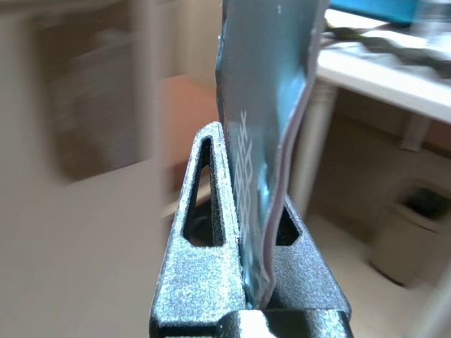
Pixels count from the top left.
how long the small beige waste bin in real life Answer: About 34.3 centimeters
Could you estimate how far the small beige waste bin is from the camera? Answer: About 114.0 centimeters
